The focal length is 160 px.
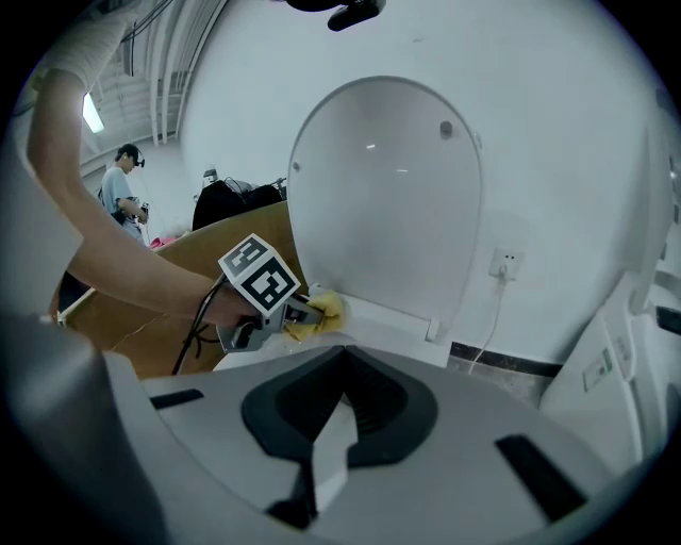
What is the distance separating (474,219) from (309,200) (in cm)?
28.0

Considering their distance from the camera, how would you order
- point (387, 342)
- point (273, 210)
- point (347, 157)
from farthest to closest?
point (273, 210) → point (387, 342) → point (347, 157)

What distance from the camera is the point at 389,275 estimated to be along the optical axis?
267 mm

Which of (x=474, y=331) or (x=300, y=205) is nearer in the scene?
(x=300, y=205)

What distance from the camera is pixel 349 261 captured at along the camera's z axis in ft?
1.012

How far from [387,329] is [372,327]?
2.8cm

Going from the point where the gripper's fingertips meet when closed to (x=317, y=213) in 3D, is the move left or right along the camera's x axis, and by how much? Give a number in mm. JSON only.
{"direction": "left", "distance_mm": 47}

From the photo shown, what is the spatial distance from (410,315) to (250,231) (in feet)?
1.340

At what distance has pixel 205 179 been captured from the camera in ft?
3.636

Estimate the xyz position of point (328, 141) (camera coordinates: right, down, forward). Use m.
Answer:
(-0.028, -0.217, 0.227)

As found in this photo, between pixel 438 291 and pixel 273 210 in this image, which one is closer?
pixel 438 291

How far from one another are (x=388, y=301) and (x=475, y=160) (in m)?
0.254

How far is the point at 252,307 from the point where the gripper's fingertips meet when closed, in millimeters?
147

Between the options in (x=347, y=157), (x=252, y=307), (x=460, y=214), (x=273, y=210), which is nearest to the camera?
(x=460, y=214)

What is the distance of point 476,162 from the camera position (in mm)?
132

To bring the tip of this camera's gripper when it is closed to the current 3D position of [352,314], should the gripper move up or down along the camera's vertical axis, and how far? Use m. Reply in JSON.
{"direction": "down", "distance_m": 0.037}

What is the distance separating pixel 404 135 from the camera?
0.165 meters

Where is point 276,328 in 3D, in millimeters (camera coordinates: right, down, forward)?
(-98, 83, 211)

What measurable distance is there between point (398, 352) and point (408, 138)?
0.309 metres

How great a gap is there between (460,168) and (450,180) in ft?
0.060

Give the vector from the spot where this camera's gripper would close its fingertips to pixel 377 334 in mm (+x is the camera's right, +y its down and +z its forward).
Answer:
(64, 61, 162)

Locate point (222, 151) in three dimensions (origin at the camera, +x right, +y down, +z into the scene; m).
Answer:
(-0.914, -0.885, 0.865)

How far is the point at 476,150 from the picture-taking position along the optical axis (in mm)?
126

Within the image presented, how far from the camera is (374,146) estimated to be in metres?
0.193

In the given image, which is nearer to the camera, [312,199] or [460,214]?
[460,214]

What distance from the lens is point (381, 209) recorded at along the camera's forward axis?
0.748ft

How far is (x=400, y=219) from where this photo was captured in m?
0.218
